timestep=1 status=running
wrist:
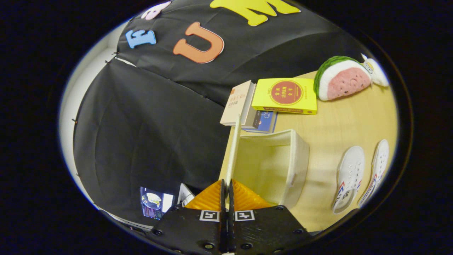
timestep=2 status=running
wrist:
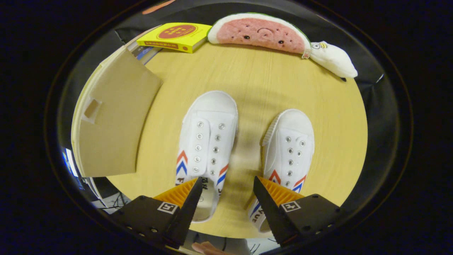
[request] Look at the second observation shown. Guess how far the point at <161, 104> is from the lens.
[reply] around 0.220 m
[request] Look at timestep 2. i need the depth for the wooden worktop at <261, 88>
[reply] around 0.213 m
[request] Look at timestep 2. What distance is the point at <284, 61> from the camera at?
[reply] around 0.225 m
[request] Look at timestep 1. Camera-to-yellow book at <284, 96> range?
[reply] around 0.400 m
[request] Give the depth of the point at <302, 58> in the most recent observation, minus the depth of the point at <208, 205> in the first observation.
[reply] 0.130 m
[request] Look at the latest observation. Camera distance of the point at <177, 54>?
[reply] around 0.254 m
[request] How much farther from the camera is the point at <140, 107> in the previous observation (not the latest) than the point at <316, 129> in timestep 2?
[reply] 0.520 m
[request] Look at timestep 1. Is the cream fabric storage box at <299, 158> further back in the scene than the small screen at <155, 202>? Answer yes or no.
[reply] no
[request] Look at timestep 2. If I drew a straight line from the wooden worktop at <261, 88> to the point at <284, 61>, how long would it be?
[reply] around 0.141 m
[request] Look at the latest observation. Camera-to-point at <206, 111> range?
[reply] around 0.163 m
